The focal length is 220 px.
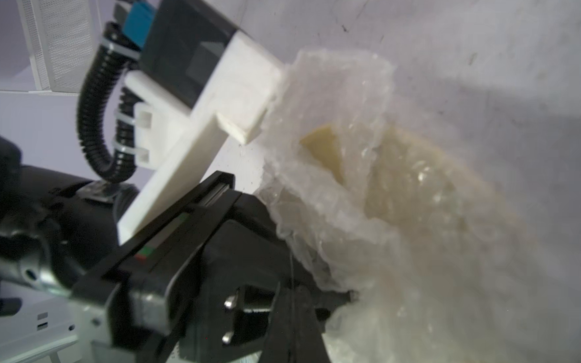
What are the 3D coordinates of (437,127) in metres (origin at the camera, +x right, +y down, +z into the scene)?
(0.057, -0.020, 0.085)

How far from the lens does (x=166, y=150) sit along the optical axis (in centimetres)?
9.2

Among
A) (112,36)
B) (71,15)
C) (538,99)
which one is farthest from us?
(71,15)

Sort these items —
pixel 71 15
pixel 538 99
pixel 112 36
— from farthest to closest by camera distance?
pixel 71 15
pixel 112 36
pixel 538 99

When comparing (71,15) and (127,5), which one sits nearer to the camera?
(127,5)

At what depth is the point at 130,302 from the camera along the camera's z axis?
74 millimetres

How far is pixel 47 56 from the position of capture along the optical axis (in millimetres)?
366

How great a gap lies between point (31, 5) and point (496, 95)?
59.4 cm

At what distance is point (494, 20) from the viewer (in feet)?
0.224

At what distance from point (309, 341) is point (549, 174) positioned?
0.085 meters

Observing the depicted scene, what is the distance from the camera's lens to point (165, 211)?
0.316ft

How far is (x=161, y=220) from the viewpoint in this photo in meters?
0.092

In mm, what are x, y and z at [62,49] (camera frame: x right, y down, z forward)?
(-404, -218, 386)

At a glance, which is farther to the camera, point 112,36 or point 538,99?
point 112,36

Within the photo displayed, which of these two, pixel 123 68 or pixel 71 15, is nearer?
pixel 123 68

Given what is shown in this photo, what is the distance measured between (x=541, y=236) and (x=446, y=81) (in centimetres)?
5.6

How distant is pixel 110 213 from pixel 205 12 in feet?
0.309

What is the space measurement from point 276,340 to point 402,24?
12.0 centimetres

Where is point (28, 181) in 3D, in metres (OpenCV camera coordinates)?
(-0.128, 0.000, 0.108)

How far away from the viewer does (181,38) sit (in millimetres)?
72

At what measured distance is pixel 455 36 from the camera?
0.077 metres

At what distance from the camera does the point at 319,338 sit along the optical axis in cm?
6.8

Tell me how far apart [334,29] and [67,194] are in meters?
0.159
